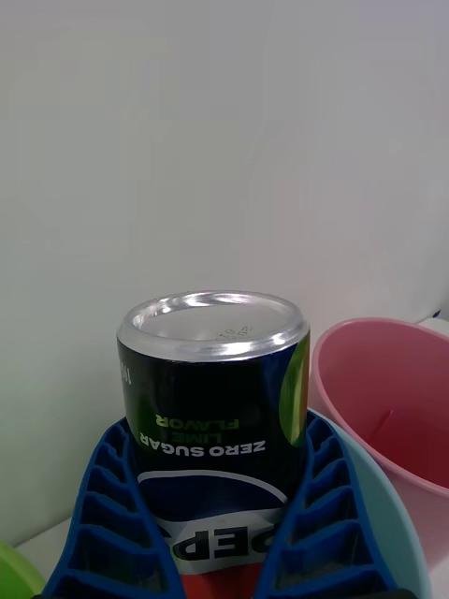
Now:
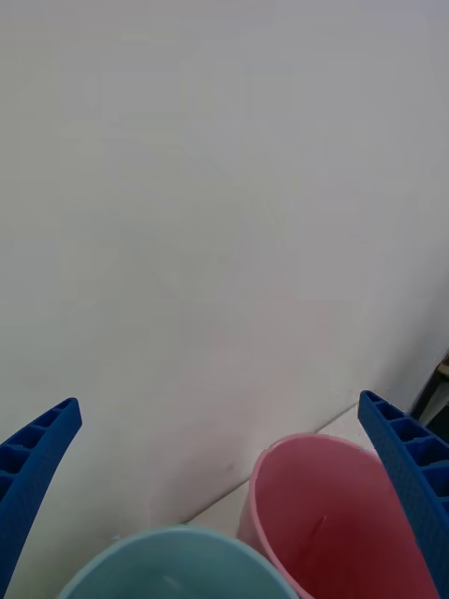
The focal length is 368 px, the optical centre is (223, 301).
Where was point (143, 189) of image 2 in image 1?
out of view
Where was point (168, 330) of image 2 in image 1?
[219, 189]
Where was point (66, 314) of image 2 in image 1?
[104, 148]
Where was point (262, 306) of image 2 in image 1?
[325, 174]
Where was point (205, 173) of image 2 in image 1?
out of view
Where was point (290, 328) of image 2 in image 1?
[356, 208]
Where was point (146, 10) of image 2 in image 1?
out of view
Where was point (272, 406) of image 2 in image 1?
[332, 304]
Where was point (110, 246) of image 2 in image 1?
[148, 60]
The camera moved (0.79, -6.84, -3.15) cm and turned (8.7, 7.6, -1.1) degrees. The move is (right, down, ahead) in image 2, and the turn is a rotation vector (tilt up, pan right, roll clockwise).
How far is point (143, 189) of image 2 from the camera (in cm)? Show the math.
Match in image 1: out of view, so can't triangulate
Depth ≈ 24.6 cm
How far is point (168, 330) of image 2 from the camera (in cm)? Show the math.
Match in image 1: (219, 189)
Lens distortion: small
With the camera's turn undone = (219, 189) rotated by (-8.7, -7.6, 1.1) degrees = (172, 247)
Shift in y = 247 − 330 = -83 px
Pixels from centre = 247 − 301 = -54 px
Depth = (focal length × move down − pixels from centre × move ahead) ÷ shift = (368 × (-6.84) − (-54) × (-3.15)) ÷ (-83) = (-2517.12 − 170.1) ÷ (-83) = -2687.22 ÷ (-83) = 32.4 cm
